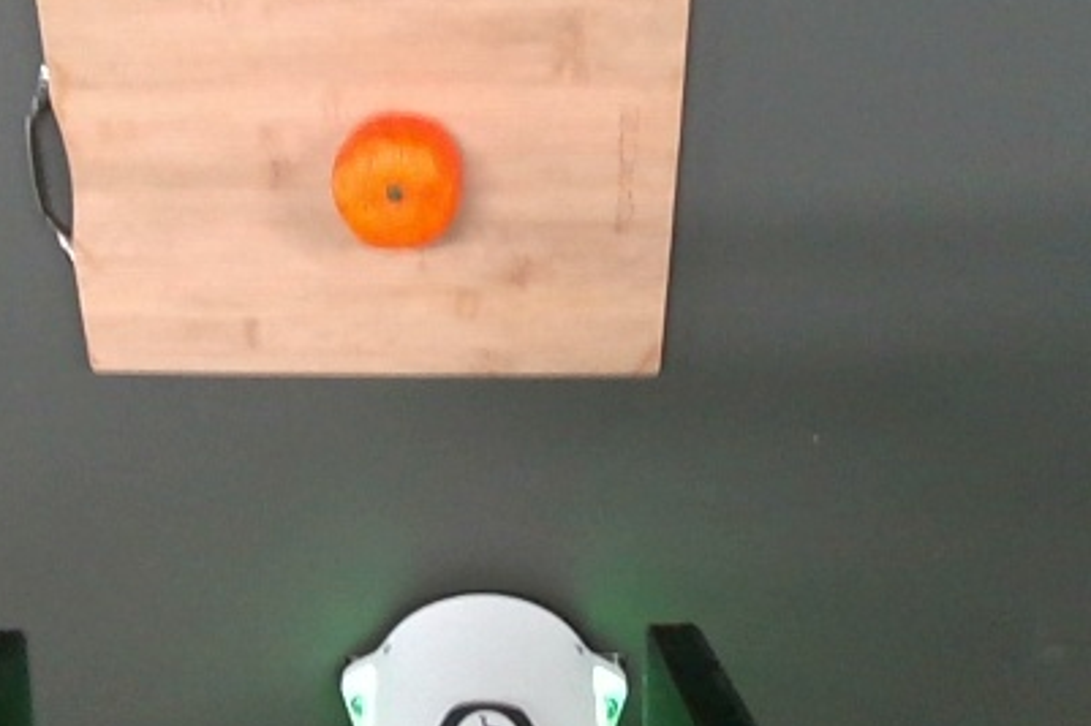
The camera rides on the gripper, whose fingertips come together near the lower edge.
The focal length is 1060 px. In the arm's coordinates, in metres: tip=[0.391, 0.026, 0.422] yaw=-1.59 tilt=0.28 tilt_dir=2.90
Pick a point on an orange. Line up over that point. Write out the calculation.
Orange: at (395, 164)
Where the gripper would land: (432, 153)
Offset right in the picture: about -0.018 m
Offset up in the picture: about -0.003 m
Picture right, in the arm's axes = (cos(yaw), sin(yaw)) = (cos(-1.59), sin(-1.59)) = (-0.019, -1.000)
Picture up, in the arm's axes = (-sin(yaw), cos(yaw)) = (1.000, -0.019)
Move = offset right * picture right + offset up * picture up = -0.018 * (-0.019, -1.000) + (-0.003) * (1.000, -0.019) = (-0.003, 0.018) m
Target = tip + move = (0.391, 0.026) + (-0.003, 0.018) = (0.388, 0.044) m
Length of the move = sqrt((-0.003)^2 + 0.018^2) = 0.018 m
Lined up to begin with (within 0.02 m)? 0.018 < 0.02, so yes
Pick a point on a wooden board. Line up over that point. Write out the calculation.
Wooden board: at (216, 66)
Where the gripper would land: (432, 153)
Offset right in the picture: about -0.114 m
Offset up in the picture: about 0.037 m
Picture right, in the arm's axes = (cos(yaw), sin(yaw)) = (cos(-1.59), sin(-1.59)) = (-0.019, -1.000)
Picture up, in the arm's axes = (-sin(yaw), cos(yaw)) = (1.000, -0.019)
Move = offset right * picture right + offset up * picture up = -0.114 * (-0.019, -1.000) + 0.037 * (1.000, -0.019) = (0.039, 0.113) m
Target = tip + move = (0.391, 0.026) + (0.039, 0.113) = (0.430, 0.139) m
Length of the move = sqrt(0.039^2 + 0.113^2) = 0.120 m
Lined up to begin with (within 0.02 m)? 0.120 >= 0.02, so no
